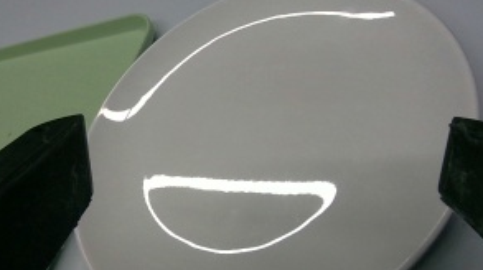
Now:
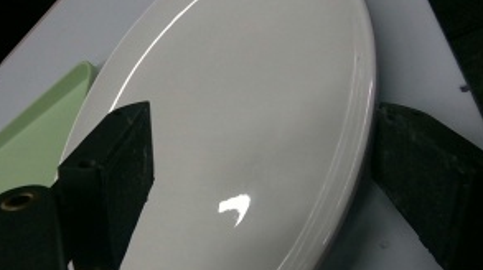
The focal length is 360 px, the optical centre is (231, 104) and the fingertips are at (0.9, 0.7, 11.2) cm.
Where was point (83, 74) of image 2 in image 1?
[137, 25]
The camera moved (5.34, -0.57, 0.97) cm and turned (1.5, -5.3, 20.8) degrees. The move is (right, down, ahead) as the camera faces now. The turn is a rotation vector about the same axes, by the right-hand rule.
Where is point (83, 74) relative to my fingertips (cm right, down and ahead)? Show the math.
Same point in image 1: (137, 25)
Lens distortion: small
Without the rotation = (137, 25) rotated by (-1.5, 5.3, -20.8) degrees = (152, 68)
Parallax in x = 152 − 83 = 69 px
Pixels from centre = 152 − 231 = -79 px
Depth = (focal length × move right − pixels from centre × move ahead) ÷ parallax = (360 × 5.34 − (-79) × 0.97) ÷ 69 = (1922.4 − (-76.63)) ÷ 69 = 1999.03 ÷ 69 = 29.0 cm
Right of the camera = (x − centre x) × depth ÷ focal length = (83 − 231) × 29.0 ÷ 360 = -11.9 cm
Down from the camera = (y − centre y) × depth ÷ focal length = (74 − 104) × 29.0 ÷ 360 = -2.4 cm
From the fingertips = (right, down, depth) − fingertips = (-11.9, -2.4, 29.0) − (0.9, 0.7, 11.2) = (-12.8, -3.1, 17.8) cm
Would the fingertips close on that exact spot? no
